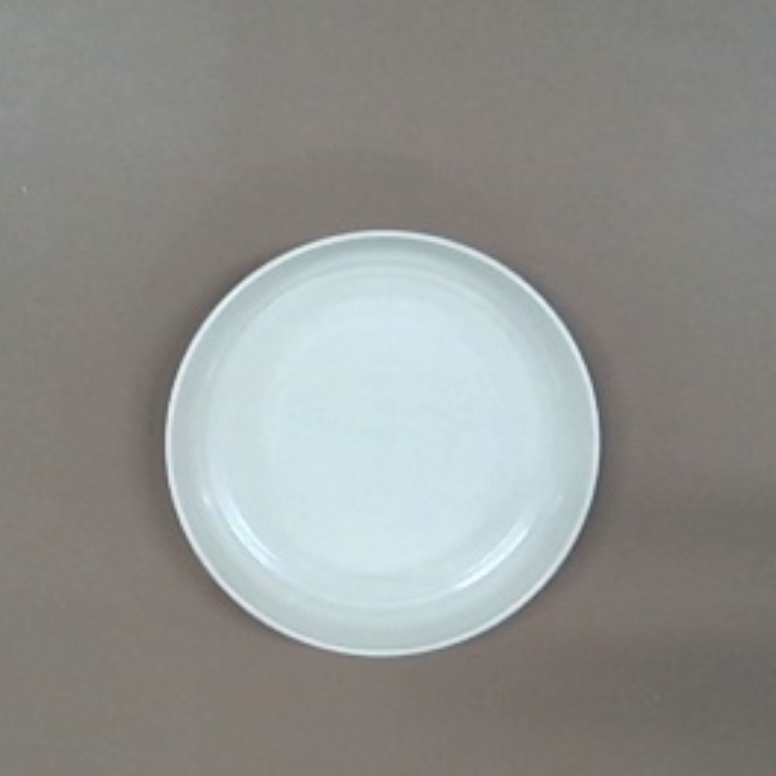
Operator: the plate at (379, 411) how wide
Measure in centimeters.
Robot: 19.8 centimeters
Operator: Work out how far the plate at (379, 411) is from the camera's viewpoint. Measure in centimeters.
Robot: 54.0 centimeters
